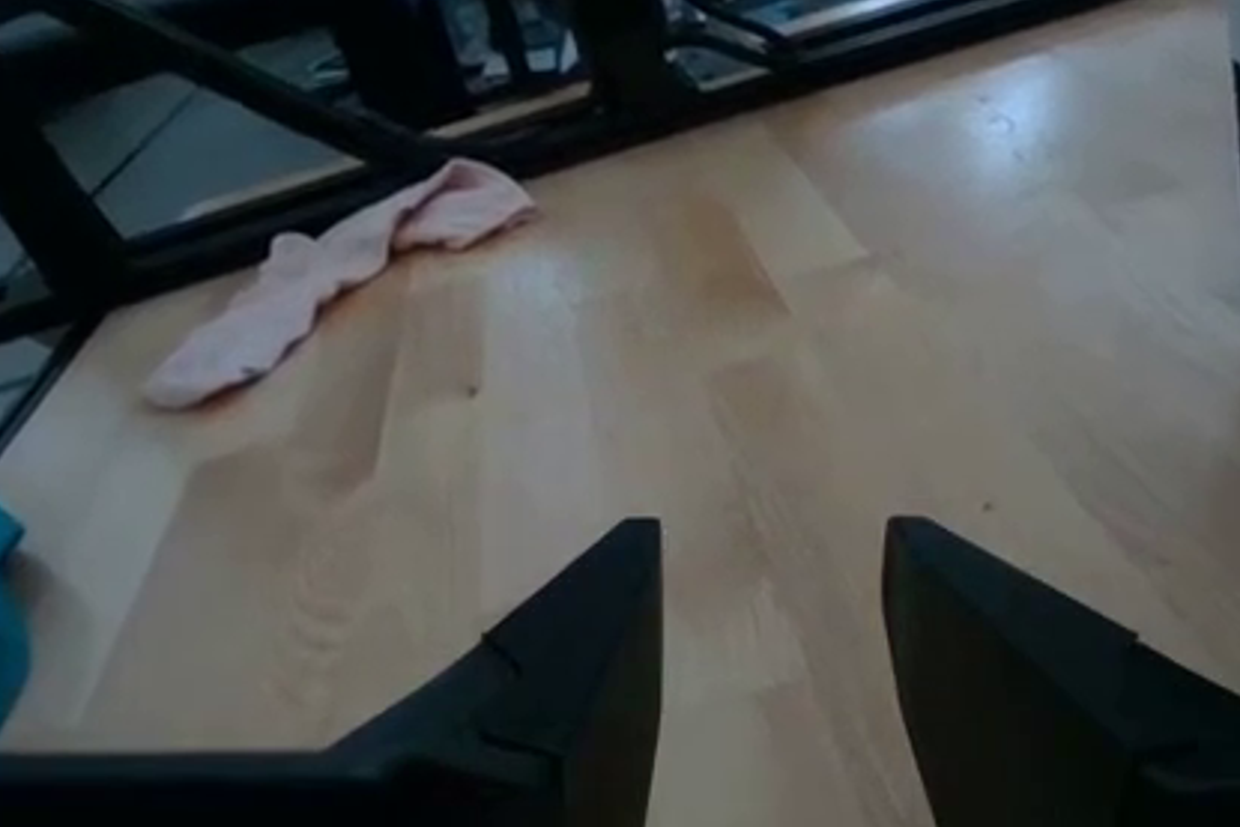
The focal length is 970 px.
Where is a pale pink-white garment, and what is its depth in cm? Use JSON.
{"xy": [470, 204], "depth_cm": 54.7}
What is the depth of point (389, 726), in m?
0.06
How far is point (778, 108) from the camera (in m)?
0.60
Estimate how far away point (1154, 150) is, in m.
0.43
